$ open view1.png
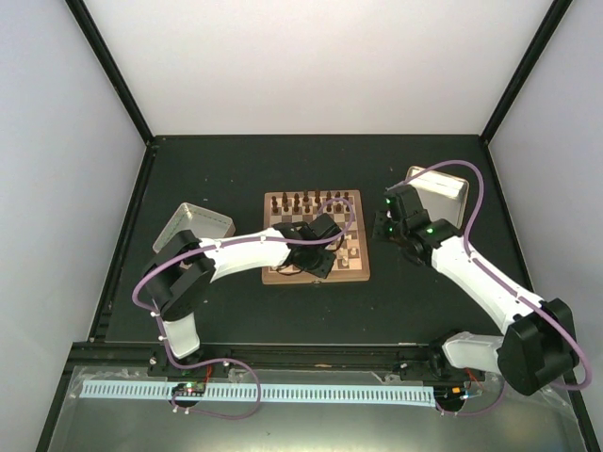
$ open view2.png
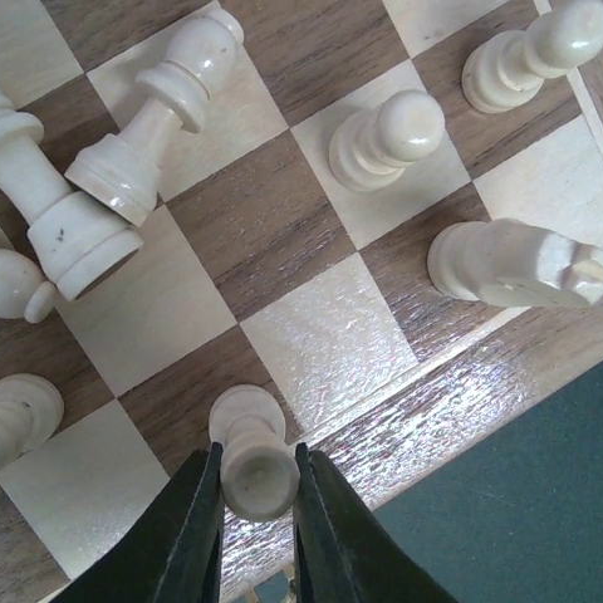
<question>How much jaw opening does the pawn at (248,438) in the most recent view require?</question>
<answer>Edge to edge, the pawn at (248,438) in the most recent view spans 11 millimetres.</answer>
